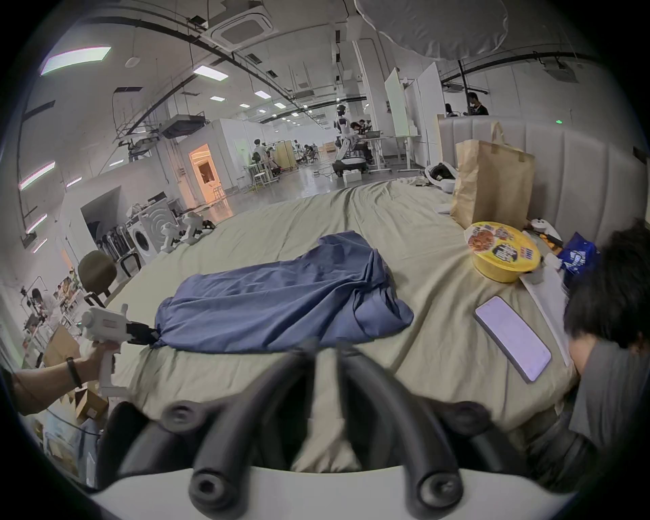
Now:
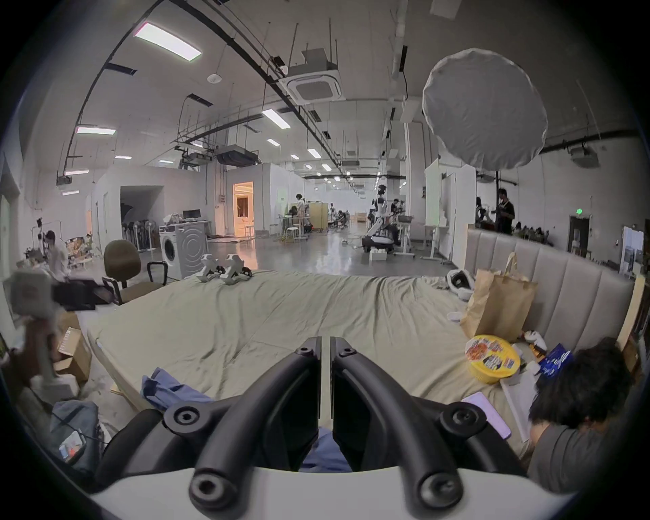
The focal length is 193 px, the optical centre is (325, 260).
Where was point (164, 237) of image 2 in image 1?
[132, 231]
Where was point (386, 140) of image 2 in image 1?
[337, 64]
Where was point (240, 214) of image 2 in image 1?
[206, 181]
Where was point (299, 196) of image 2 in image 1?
[257, 141]
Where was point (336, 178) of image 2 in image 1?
[294, 114]
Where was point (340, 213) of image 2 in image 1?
[307, 148]
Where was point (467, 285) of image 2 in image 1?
[450, 176]
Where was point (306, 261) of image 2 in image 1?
[280, 201]
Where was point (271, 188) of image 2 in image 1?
[228, 143]
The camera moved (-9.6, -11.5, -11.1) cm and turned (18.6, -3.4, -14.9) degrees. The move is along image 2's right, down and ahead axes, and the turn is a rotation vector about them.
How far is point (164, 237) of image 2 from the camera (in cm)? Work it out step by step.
In image 1: (132, 231)
Lens distortion: too large to triangulate
Depth by eye ≈ 226.9 cm
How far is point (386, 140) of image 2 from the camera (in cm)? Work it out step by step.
In image 1: (337, 64)
Lens distortion: too large to triangulate
Depth by eye ≈ 637.2 cm
